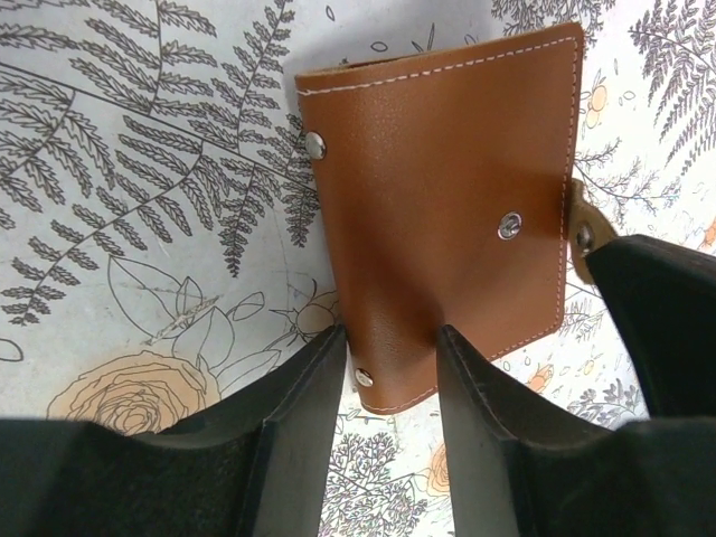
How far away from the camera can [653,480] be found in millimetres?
31

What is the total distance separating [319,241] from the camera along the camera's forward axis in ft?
0.447

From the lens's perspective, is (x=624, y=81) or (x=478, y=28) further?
(x=624, y=81)

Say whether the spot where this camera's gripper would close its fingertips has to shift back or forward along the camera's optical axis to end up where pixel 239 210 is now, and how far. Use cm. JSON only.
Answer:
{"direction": "back", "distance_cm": 2.8}

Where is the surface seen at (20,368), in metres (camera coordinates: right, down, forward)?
(-0.072, 0.021, 0.107)

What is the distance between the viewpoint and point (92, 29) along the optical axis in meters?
0.093

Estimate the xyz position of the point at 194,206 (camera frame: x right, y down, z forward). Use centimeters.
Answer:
(-3.8, -1.4, 11.5)

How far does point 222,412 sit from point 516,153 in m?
0.104

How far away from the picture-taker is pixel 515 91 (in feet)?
0.417

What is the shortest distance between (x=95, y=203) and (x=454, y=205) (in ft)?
0.286

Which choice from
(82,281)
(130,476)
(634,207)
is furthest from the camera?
(634,207)

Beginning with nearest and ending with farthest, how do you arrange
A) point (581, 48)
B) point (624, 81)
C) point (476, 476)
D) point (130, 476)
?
1. point (130, 476)
2. point (476, 476)
3. point (581, 48)
4. point (624, 81)

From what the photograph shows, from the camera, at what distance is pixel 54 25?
9.0 cm

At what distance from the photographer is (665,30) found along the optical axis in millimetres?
191

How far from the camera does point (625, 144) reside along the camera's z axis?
20.4 cm

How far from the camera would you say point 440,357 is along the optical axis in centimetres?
13.2

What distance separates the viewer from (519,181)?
141mm

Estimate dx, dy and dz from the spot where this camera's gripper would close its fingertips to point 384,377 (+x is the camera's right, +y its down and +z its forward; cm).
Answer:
(-0.1, 1.4, 0.1)

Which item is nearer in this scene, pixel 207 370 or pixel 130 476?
pixel 130 476

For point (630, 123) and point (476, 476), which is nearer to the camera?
point (476, 476)

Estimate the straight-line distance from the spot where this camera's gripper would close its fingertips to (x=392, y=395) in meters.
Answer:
0.022

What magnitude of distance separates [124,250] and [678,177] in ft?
0.861

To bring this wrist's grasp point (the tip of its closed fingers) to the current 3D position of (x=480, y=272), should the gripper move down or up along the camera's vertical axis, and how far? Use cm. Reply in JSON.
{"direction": "up", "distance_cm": 1.9}

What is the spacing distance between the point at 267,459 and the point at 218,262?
67mm

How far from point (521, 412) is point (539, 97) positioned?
92mm

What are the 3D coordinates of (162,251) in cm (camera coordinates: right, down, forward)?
(-4.5, -0.4, 11.4)

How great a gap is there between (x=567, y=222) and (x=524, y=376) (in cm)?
9.8
